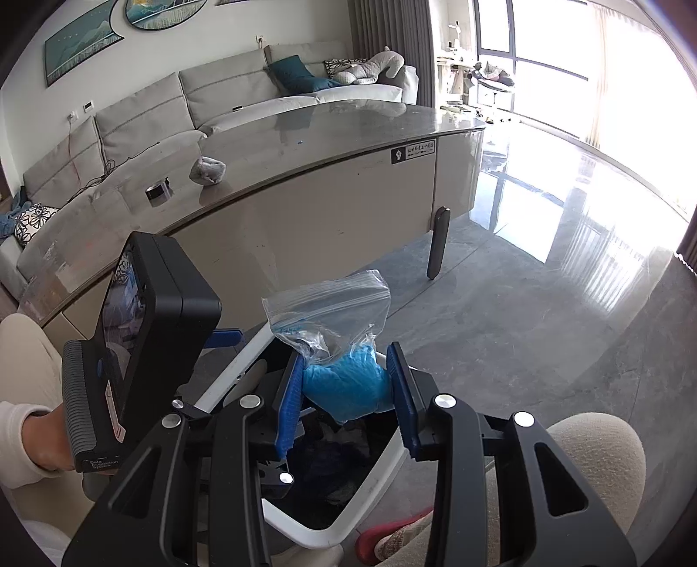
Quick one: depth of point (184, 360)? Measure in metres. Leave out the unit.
0.087
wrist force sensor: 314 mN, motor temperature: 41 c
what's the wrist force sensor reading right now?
the wrist force sensor reads 314 mN.
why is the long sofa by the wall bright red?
it's not red, it's light grey
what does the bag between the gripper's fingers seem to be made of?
it looks like clear, thin plastic.
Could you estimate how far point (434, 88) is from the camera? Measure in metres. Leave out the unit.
1.706
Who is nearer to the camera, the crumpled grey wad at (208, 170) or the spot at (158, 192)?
crumpled grey wad
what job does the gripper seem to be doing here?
it seems to be dropping a bag with something blue in it into a bin, or lifting it out.
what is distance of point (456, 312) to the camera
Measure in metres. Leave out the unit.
0.629
